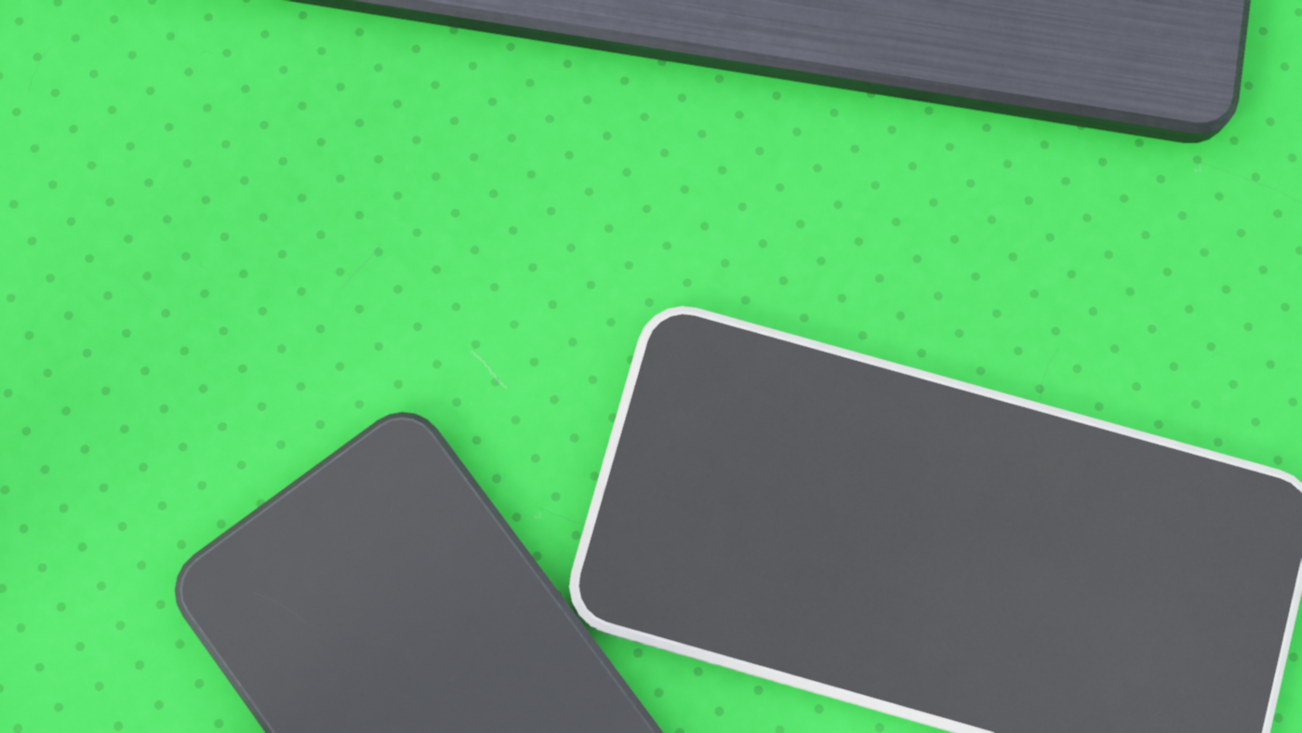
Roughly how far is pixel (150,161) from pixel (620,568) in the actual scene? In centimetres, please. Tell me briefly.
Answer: ~14.4 cm
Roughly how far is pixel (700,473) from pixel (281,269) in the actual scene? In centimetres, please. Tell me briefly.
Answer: ~10.7 cm
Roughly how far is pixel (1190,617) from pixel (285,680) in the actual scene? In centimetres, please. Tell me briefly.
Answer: ~19.8 cm
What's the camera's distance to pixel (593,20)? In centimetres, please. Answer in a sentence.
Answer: The depth is 48.9 cm.
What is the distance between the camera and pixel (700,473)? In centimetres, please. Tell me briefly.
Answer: Approximately 47.4 cm.
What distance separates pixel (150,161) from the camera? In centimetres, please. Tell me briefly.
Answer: Roughly 49.4 cm from the viewpoint.
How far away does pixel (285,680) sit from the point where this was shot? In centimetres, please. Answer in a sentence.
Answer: Pixel (285,680) sits about 46.5 cm away.
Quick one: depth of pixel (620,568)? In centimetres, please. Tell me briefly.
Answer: About 47.0 cm from the camera.
